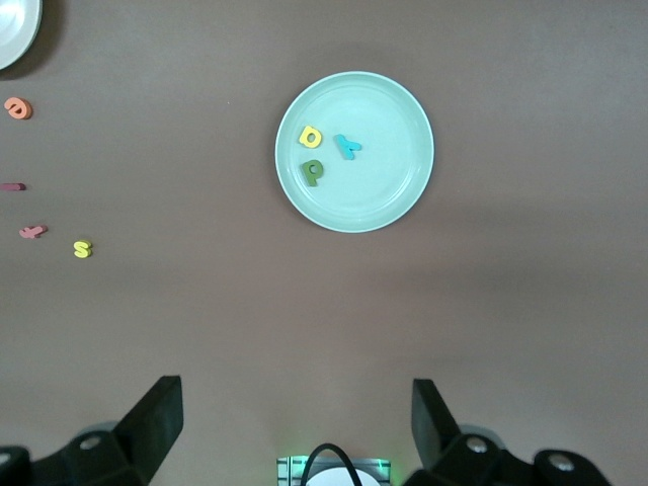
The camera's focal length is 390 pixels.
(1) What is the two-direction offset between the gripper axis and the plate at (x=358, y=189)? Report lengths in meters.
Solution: Go 0.057 metres to the right and 0.090 metres up.
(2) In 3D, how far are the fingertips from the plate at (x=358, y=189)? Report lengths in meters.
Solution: 0.387 metres from the fingertips.
